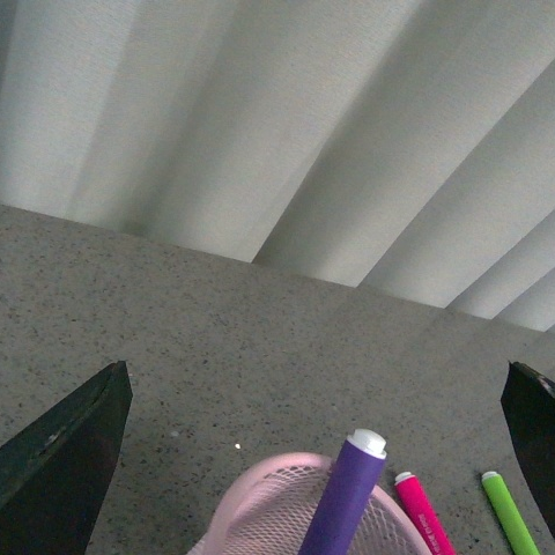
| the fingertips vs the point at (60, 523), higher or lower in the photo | higher |
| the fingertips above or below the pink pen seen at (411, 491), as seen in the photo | above |
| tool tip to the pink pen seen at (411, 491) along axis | 12.6 cm |
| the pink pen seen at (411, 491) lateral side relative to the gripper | right |
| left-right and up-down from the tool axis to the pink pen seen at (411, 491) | right 8.9 cm, down 21.4 cm |
